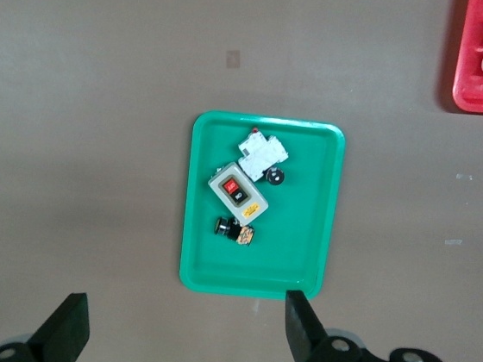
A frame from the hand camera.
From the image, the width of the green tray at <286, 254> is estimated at 26.3 cm.
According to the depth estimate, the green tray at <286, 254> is 63.0 cm from the camera.
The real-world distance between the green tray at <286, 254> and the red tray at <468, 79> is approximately 44.3 cm.
